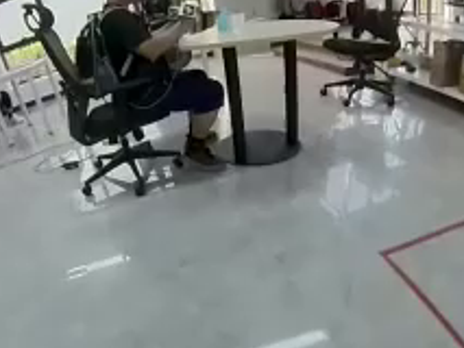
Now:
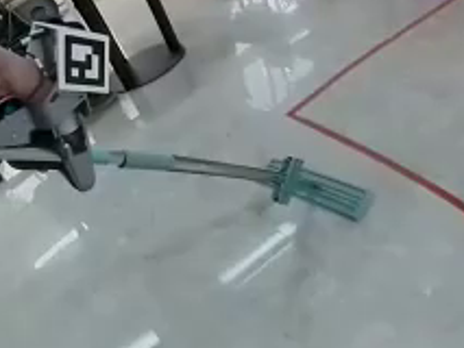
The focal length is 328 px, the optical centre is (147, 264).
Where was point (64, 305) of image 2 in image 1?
[114, 344]
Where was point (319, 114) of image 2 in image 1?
[408, 263]
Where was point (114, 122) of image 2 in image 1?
[214, 188]
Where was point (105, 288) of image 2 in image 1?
[160, 346]
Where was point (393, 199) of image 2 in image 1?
out of view
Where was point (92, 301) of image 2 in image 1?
out of view
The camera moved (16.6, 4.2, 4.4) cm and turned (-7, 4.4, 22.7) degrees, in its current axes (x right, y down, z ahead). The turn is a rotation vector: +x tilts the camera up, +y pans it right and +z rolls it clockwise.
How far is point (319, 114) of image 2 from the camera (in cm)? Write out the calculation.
In image 1: (408, 263)
Lens distortion: too large to triangulate
Estimated depth ≈ 100.3 cm
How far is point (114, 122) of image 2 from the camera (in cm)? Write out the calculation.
In image 1: (214, 188)
Lens distortion: too large to triangulate
Estimated depth ≈ 153.3 cm
